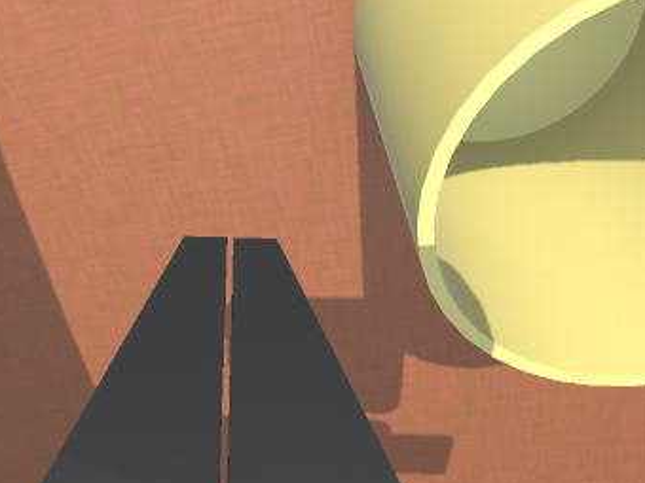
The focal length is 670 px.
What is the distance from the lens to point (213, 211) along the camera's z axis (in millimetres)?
255

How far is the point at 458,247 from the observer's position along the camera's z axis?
175mm

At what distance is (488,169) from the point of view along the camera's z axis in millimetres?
225

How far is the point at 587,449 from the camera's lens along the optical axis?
348mm

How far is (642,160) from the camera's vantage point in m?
0.203

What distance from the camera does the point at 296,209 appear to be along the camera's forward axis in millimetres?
257

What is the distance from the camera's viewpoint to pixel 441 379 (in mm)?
316
